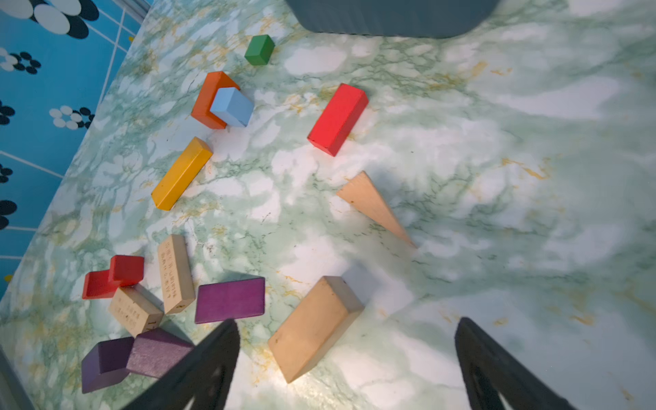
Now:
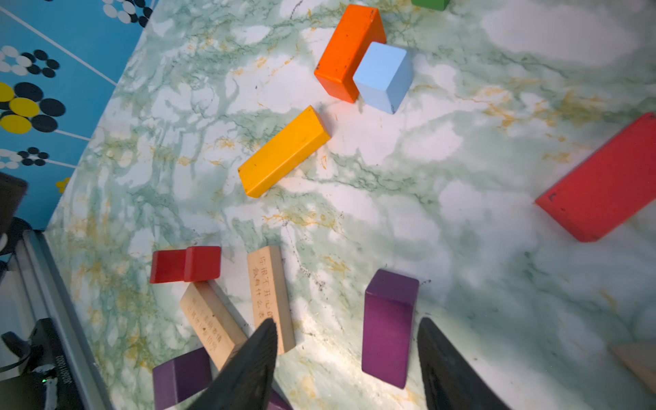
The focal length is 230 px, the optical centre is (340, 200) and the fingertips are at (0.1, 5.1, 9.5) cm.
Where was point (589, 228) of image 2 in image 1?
[331, 146]
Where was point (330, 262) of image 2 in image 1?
[215, 230]
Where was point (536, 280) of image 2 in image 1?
[318, 186]
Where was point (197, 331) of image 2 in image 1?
[123, 322]
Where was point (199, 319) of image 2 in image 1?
[123, 311]
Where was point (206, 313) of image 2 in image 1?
[128, 303]
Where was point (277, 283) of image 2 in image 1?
[179, 257]
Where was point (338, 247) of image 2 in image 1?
[220, 218]
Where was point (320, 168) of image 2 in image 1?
[207, 174]
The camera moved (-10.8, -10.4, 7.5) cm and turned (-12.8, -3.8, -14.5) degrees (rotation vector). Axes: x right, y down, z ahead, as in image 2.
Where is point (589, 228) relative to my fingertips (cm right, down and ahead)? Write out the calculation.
In image 1: (331, 146)
Lens distortion: small
Corrected for the turn = (331, 146) rotated by (12.8, 3.8, 14.5) degrees = (368, 90)
Disparity in x = 368 - 589 = -221 px
Pixels from centre = 368 - 340 = 28 px
Depth = (focal length · move right - pixels from centre · move ahead) / disparity = (230 · (-10.8) - 28 · 7.5) / (-221) = (-2484 - 210) / (-221) = -2694 / (-221) = 12.2 cm
Right of the camera = (x - centre x) · depth / focal length = (589 - 340) · 12.2 / 230 = 13.2 cm
Down from the camera = (y - centre y) · depth / focal length = (228 - 200) · 12.2 / 230 = 1.5 cm
From the fingertips = (right, down, depth) - fingertips = (13.2, 1.5, 12.2) - (0.1, 5.1, 9.5) = (13.1, -3.6, 2.7) cm
Between the fingers? no
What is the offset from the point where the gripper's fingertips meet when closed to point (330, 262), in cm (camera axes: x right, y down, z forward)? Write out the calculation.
In image 1: (215, 230)
Lens distortion: small
Corrected for the turn = (215, 230) rotated by (12.8, 3.8, 14.5) degrees = (236, 149)
Disparity in y = 149 - 262 = -113 px
Pixels from centre = 149 - 200 = -51 px
Depth = (focal length · move down - pixels from centre · move ahead) / disparity = (230 · (-10.4) - (-51) · 7.5) / (-113) = (-2392 - (-382.5)) / (-113) = -2009.5 / (-113) = 17.8 cm
Right of the camera ≈ -0.7 cm
Down from the camera ≈ 4.5 cm
From the fingertips = (right, down, depth) - fingertips = (-0.7, 4.5, 17.8) - (0.1, 5.1, 9.5) = (-0.8, -0.6, 8.3) cm
Between the fingers? no
